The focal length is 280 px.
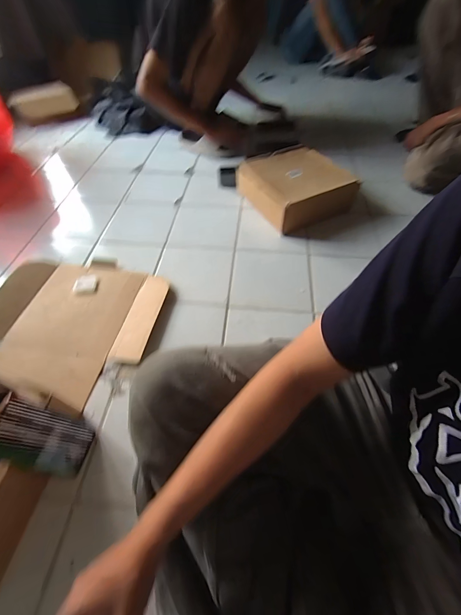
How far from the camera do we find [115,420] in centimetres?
51.9

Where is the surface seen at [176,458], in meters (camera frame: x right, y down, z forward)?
(-0.060, 0.168, 0.312)

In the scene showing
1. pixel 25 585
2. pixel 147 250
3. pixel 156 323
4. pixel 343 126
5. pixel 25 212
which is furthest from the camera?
pixel 343 126

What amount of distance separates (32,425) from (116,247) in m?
0.51

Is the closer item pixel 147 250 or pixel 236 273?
pixel 236 273

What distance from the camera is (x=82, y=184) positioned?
1011 mm

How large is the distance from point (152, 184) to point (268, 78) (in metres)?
1.42

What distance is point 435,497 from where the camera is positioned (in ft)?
0.88

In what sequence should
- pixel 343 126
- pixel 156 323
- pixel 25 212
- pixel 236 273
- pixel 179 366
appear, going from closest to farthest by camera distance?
pixel 179 366 → pixel 156 323 → pixel 236 273 → pixel 25 212 → pixel 343 126

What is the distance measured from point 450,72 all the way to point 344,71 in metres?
0.94

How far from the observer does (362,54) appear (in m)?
1.70

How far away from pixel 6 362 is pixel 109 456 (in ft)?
0.96

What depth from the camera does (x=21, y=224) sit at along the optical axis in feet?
3.33

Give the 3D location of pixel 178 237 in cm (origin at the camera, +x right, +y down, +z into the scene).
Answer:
(-15.3, -20.6, 82.7)

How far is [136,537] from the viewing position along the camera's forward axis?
0.882ft

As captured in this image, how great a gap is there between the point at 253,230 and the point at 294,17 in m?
1.74

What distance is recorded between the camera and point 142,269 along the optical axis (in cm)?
76.6

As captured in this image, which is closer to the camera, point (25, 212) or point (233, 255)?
point (233, 255)

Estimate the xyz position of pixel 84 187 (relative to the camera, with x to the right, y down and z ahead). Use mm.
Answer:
(-523, -429, 1006)

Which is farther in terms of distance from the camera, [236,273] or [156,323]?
[236,273]

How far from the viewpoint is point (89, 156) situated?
4.043ft

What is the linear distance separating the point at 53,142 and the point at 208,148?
2.493ft

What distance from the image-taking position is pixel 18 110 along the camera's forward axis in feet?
4.32
